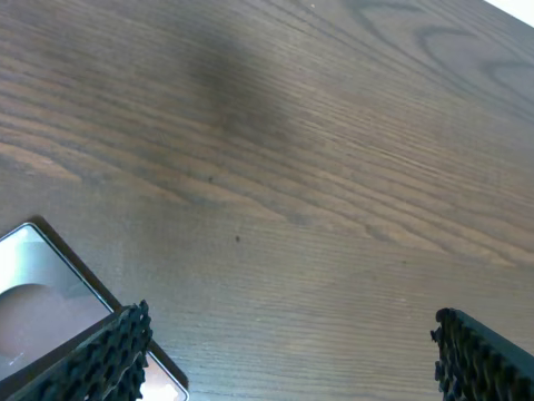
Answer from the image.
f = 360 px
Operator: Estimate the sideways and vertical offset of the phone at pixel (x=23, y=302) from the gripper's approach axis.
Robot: left: 0.176m, down: 0.085m
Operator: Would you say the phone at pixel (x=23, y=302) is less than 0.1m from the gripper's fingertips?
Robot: nope
